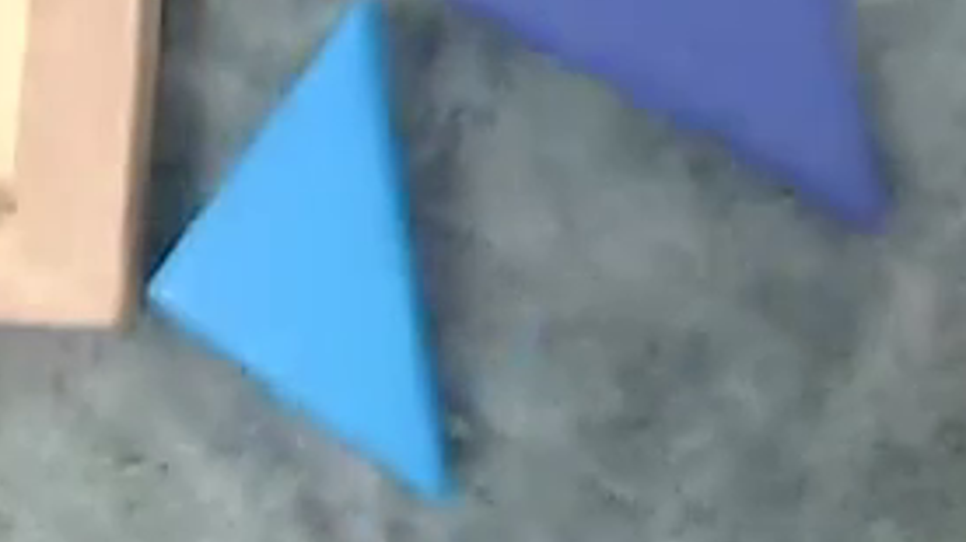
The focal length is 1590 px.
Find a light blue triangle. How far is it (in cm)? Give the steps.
Position in the image: (292, 281)
Endpoints: (150, 285), (410, 247)
Apparent span = √((410 - 150)² + (285 - 247)²) = 263 px
Physical span ≈ 2.4 cm
Depth = focal length × physical span / apparent span = 1590 × 2.4 / 263 = 14.5 cm
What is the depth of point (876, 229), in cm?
15.2
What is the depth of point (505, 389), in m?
0.15
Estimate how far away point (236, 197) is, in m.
0.14
